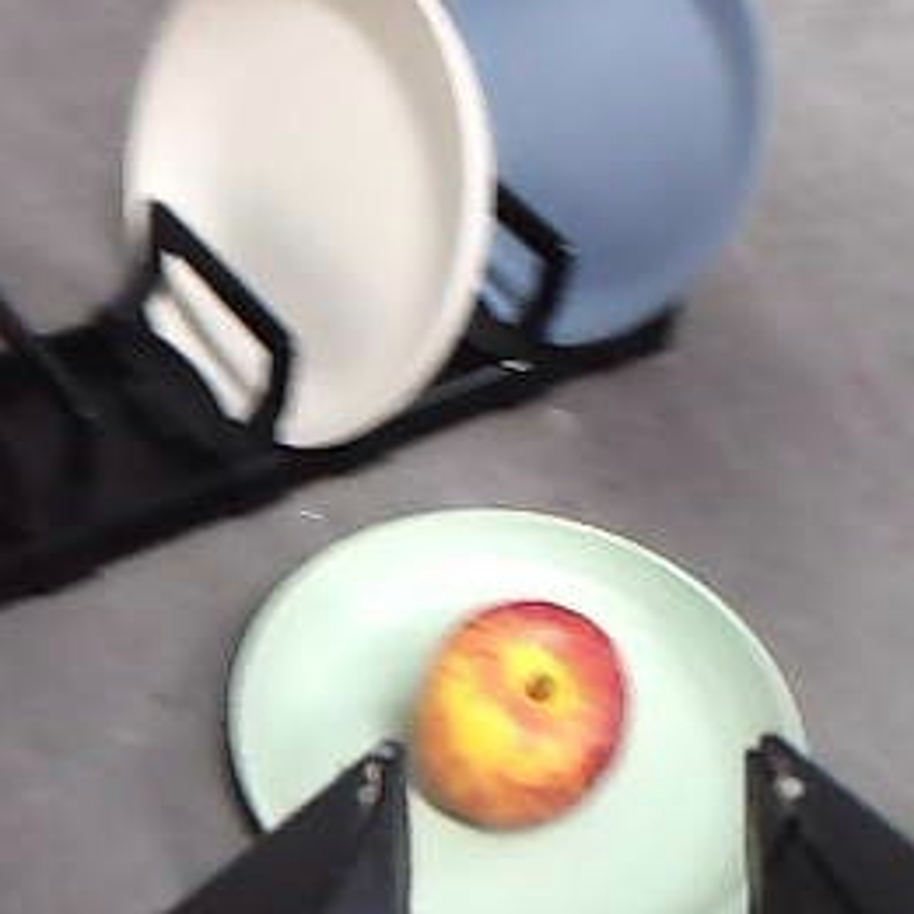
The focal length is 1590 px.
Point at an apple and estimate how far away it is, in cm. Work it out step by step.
Position in the image: (520, 723)
Edges: (520, 604), (520, 828)
Size in pixels = 828 − 604 = 224 px
Actual size ≈ 7.3 cm
Depth = focal length × actual size ÷ size in pixels = 1590 × 7.3 ÷ 224 = 51.8 cm
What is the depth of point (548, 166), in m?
0.726
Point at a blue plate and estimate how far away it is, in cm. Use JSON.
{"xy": [611, 33], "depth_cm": 72.5}
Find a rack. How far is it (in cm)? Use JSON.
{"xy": [68, 442], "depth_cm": 56.3}
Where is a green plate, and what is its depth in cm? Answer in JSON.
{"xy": [611, 891], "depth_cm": 53.3}
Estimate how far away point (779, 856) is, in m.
0.115
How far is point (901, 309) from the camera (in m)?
0.811
